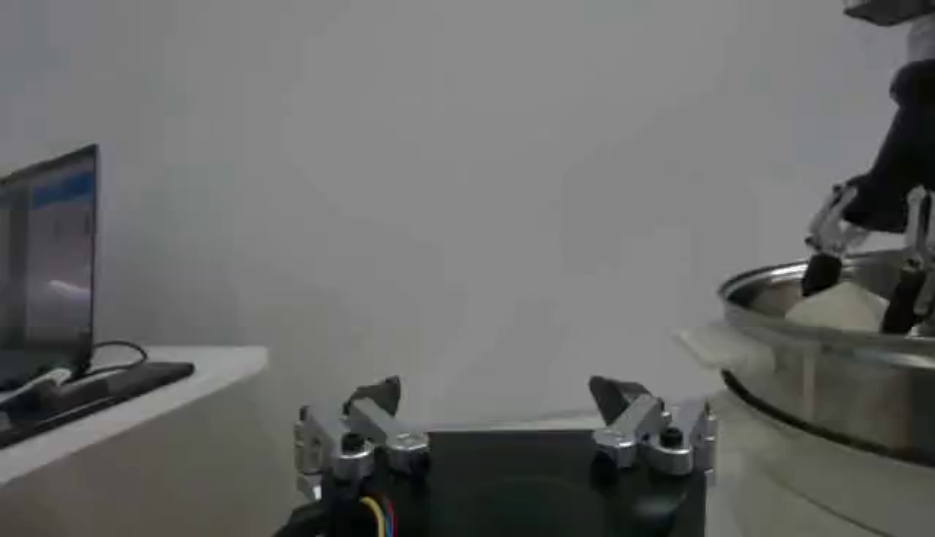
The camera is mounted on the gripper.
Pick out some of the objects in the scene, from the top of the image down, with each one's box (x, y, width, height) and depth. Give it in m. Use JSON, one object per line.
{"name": "black laptop", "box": [0, 146, 98, 245], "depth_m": 0.666}
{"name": "stainless steel steamer pot", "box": [720, 251, 215, 216], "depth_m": 0.274}
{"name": "white electric cooker", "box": [679, 252, 256, 285], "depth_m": 0.300}

